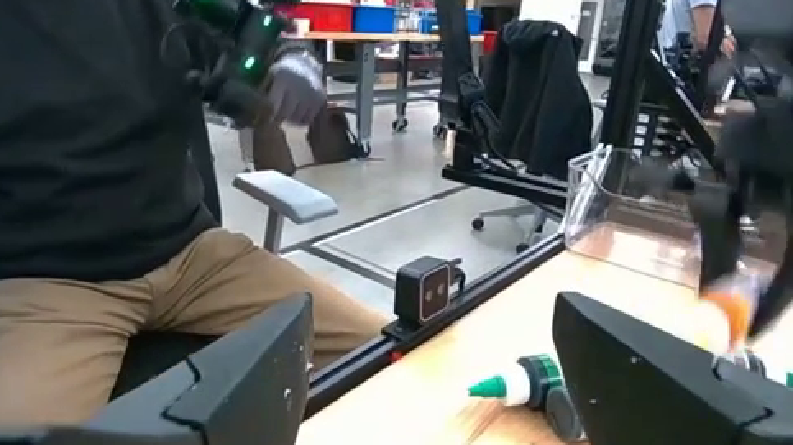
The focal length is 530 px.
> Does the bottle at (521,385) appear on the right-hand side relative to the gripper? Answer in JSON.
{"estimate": true}
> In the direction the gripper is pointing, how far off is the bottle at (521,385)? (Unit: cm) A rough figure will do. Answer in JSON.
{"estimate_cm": 20}
